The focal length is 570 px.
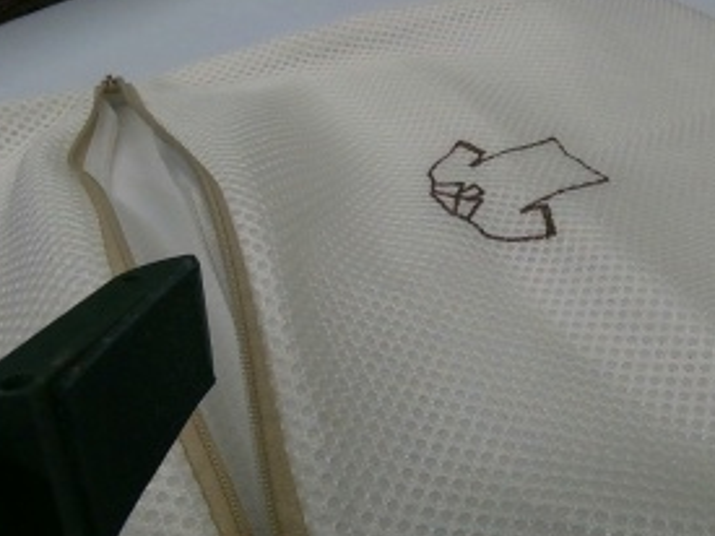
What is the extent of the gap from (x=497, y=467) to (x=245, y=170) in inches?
5.37

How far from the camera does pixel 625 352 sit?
163mm

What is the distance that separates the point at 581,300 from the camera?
177 mm

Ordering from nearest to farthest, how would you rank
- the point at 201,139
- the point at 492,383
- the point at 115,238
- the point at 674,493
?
1. the point at 674,493
2. the point at 492,383
3. the point at 115,238
4. the point at 201,139

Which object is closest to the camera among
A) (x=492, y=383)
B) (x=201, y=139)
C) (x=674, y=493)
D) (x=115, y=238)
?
(x=674, y=493)

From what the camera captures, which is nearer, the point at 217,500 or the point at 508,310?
the point at 217,500

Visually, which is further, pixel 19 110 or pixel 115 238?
pixel 19 110

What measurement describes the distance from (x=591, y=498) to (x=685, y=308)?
73 mm

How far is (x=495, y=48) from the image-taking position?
283 mm

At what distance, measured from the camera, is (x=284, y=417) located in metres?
0.153

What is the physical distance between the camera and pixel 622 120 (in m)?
0.239

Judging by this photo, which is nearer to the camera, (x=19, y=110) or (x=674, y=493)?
(x=674, y=493)

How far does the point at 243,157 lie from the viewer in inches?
8.73

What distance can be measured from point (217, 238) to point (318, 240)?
0.109 feet

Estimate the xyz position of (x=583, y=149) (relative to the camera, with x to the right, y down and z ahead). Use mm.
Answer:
(95, -50, 227)

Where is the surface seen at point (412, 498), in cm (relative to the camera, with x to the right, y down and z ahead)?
(1.4, 5.7, 14.0)

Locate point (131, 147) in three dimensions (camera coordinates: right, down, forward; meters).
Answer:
(-0.092, -0.050, 0.244)

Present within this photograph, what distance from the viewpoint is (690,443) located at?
0.142 metres

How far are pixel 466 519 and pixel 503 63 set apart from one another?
0.219 meters

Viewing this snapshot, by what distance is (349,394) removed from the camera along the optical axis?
0.158m

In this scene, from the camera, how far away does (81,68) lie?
0.306m

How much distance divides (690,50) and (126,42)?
303 mm

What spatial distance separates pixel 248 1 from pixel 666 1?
0.822ft
